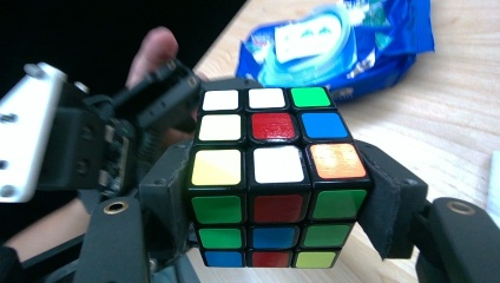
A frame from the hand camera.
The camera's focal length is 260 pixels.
Query: How wide is the cube seen at column 274, row 177 from the gripper's point of view?
Result: 5.6 cm
Query: Say the depth of the cube seen at column 274, row 177.
Result: 7.8 cm
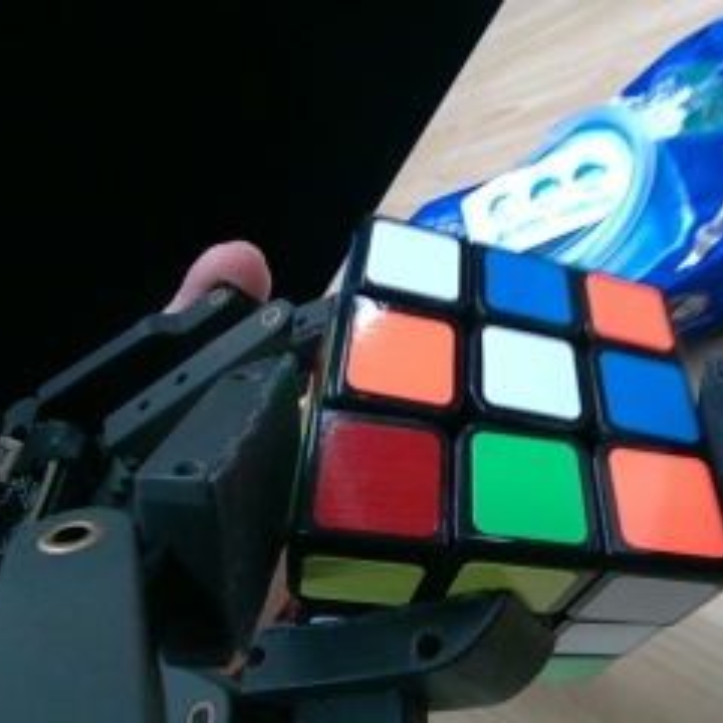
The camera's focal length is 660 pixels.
Query: Say the depth of the cube seen at column 516, row 375.
Result: 9.6 cm
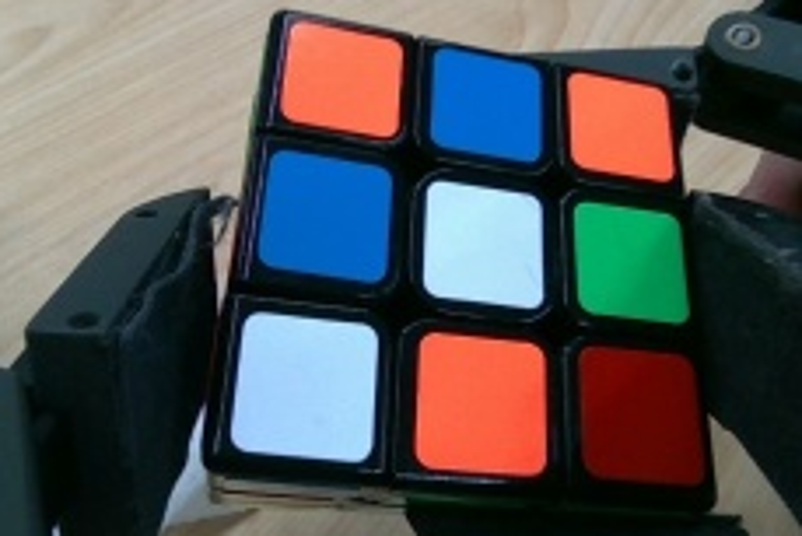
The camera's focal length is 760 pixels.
Query: Say the depth of the cube seen at column 471, row 275.
Result: 8.5 cm
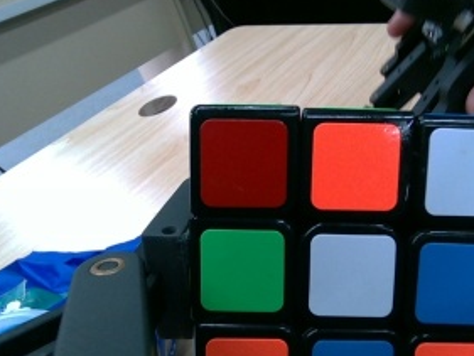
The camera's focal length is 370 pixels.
Query: Say the depth of the cube seen at column 353, row 260.
Result: 7.0 cm
